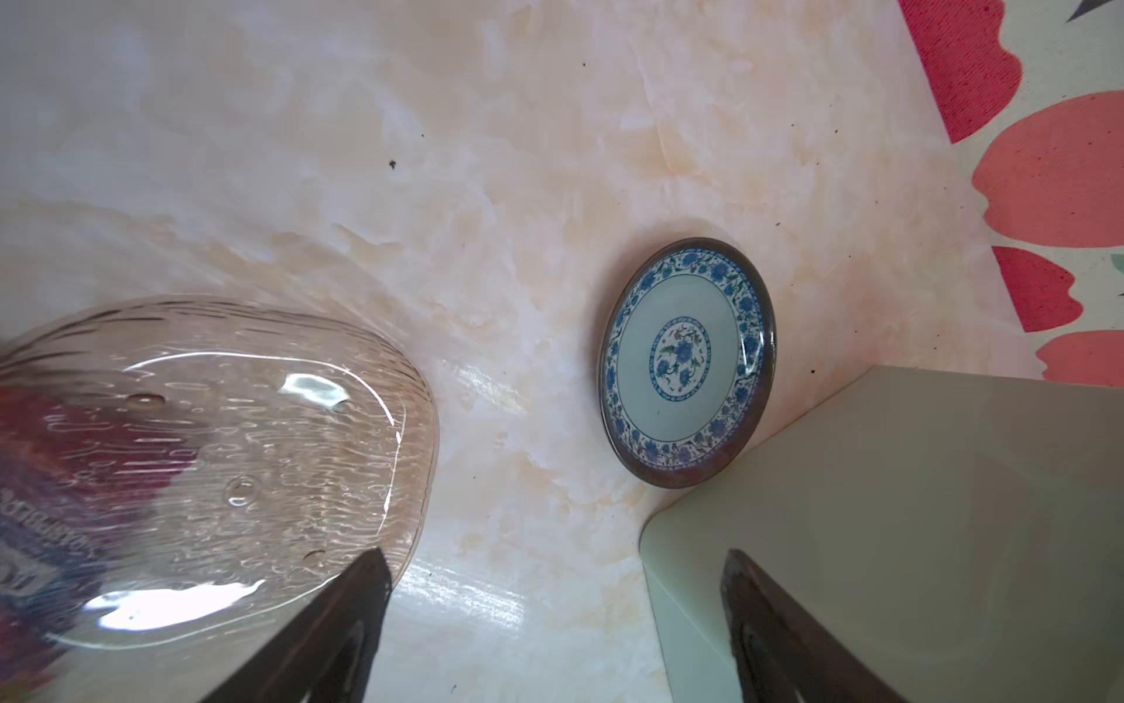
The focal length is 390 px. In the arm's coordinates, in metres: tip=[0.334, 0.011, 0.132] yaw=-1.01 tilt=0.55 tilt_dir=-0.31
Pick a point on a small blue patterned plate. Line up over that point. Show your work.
Small blue patterned plate: pixel (688, 361)
Spot straight below the gripper: (447, 420)
Error right in the image ≈ 0.163 m
Error up in the image ≈ 0.018 m
Image right, in the arm's axes = (cos(yaw), sin(yaw)) = (cos(-1.01), sin(-1.01)) = (0.532, -0.847)
Image up, in the arm's axes = (-sin(yaw), cos(yaw)) = (0.847, 0.532)
Move = error right · image right + error up · image up = 0.163 · (0.532, -0.847) + 0.018 · (0.847, 0.532) = (0.102, -0.128) m
New position = tip + move = (0.334, 0.011) + (0.102, -0.128) = (0.436, -0.117) m
Length of the move = √(0.102² + (-0.128)²) = 0.164 m
Lined up already (within 0.02 m)? 0.164 ≥ 0.02, so no
